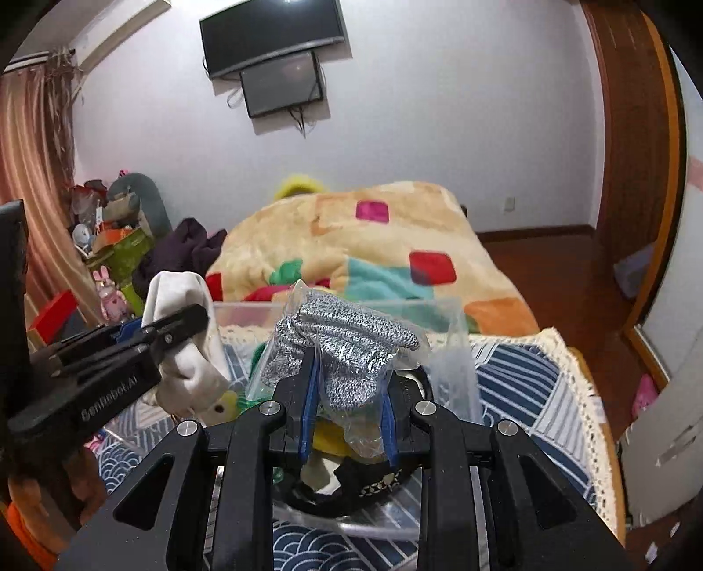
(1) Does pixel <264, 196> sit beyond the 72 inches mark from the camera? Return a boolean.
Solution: false
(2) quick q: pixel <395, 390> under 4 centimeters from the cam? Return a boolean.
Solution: false
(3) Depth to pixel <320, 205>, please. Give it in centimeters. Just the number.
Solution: 71.4
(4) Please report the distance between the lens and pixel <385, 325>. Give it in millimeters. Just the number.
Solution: 120
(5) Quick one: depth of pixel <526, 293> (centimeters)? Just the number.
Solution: 114.4
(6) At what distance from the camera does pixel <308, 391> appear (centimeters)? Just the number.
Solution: 8.9
